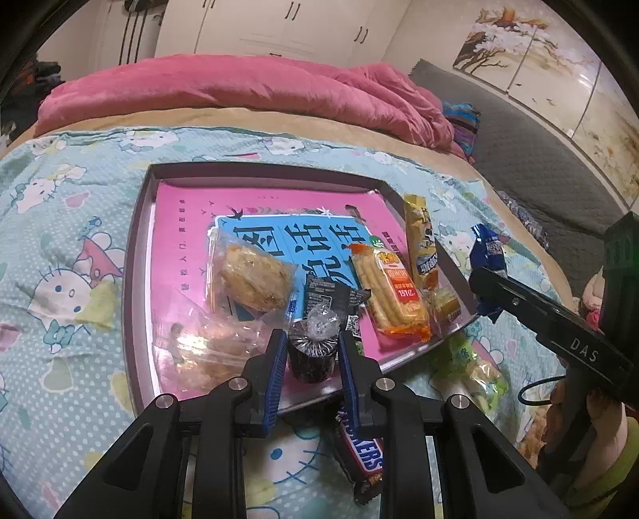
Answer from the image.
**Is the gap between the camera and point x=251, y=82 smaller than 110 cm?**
Yes.

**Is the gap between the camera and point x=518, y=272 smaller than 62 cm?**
Yes.

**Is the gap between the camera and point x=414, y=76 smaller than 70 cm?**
No.

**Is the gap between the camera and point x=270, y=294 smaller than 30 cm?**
Yes.

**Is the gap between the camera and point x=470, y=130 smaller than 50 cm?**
No.

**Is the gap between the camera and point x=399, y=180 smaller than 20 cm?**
No.

